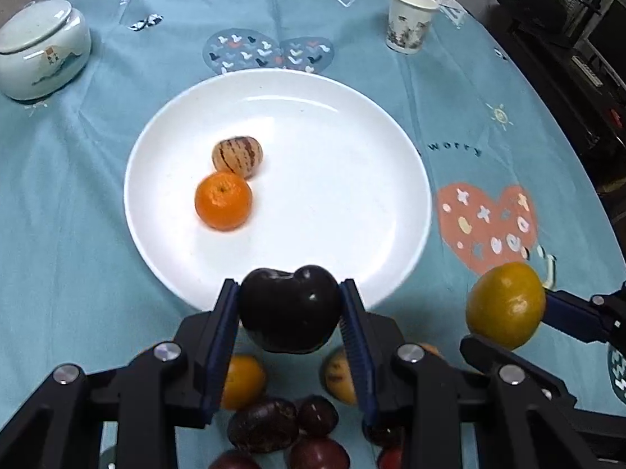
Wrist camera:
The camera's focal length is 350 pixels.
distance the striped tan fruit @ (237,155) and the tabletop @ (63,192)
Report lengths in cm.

16.8cm

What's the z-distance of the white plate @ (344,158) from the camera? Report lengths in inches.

12.9in

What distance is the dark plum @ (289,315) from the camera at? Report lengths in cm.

10.5cm

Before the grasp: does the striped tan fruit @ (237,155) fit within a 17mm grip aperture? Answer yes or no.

No

